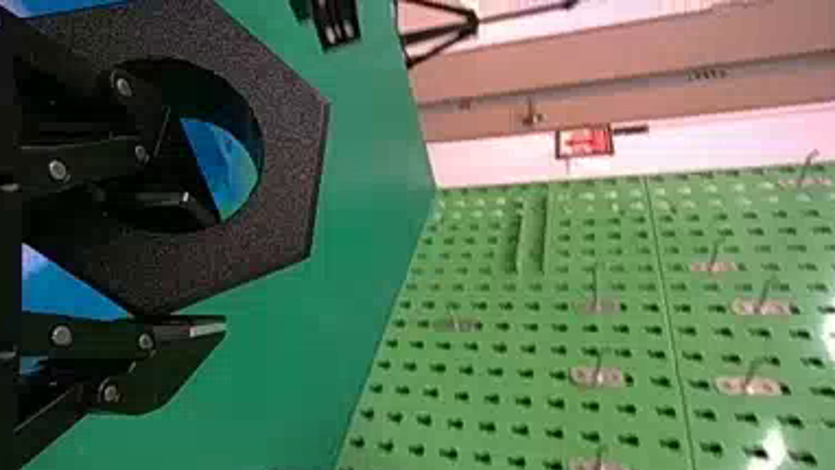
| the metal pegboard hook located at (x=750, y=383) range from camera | 26 inches |
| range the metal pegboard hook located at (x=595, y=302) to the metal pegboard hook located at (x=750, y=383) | 10 inches |
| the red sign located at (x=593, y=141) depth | 58 inches |
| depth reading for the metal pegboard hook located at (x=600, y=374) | 29 inches |
